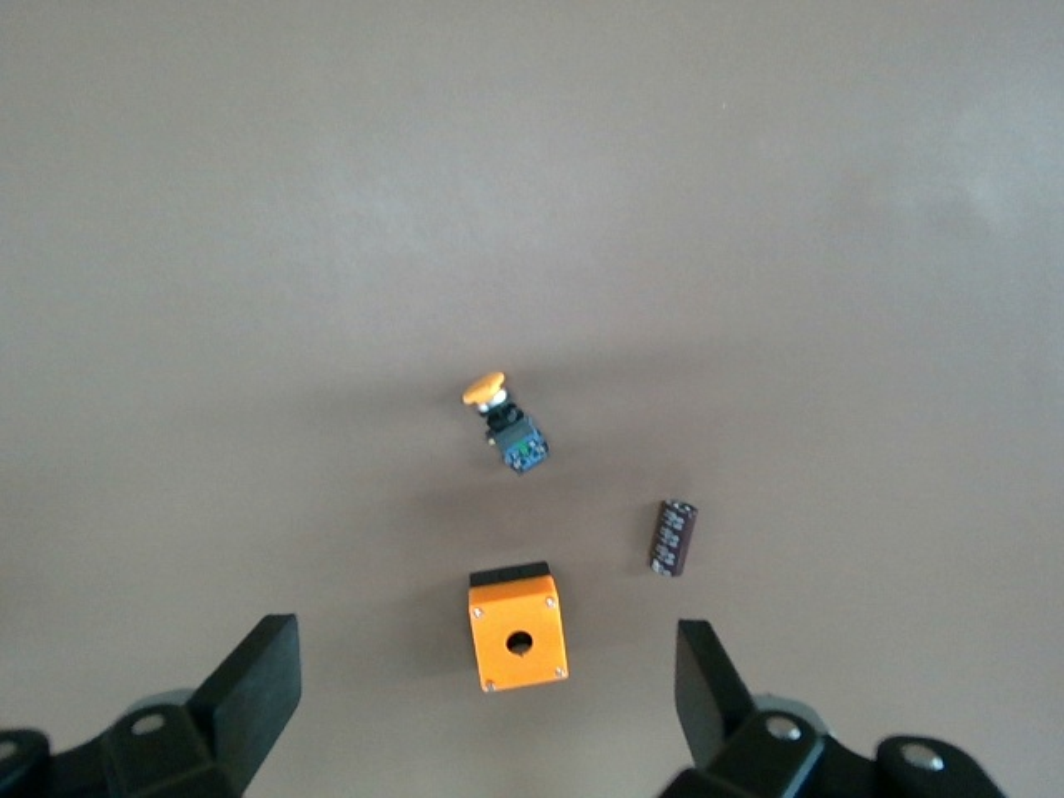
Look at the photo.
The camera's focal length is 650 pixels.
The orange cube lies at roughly 520 millimeters from the camera.
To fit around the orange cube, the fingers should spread 73 millimeters.
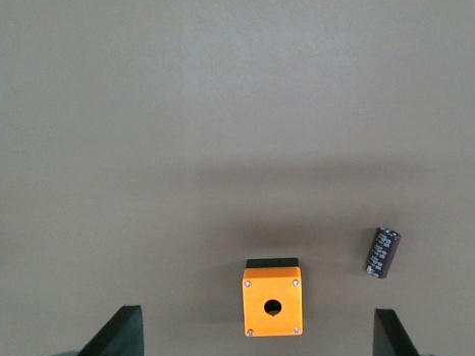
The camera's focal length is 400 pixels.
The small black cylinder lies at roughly 512 millimeters from the camera.
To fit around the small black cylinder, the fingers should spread 33 millimeters.
